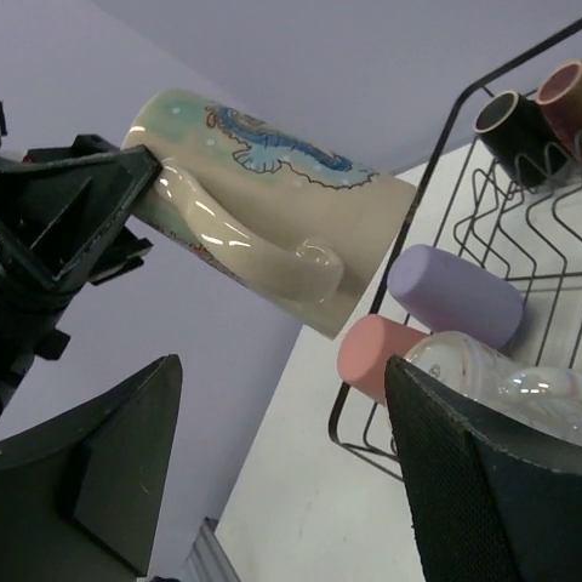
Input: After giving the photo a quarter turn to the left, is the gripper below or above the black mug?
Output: below
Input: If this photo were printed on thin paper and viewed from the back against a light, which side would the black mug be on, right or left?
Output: left
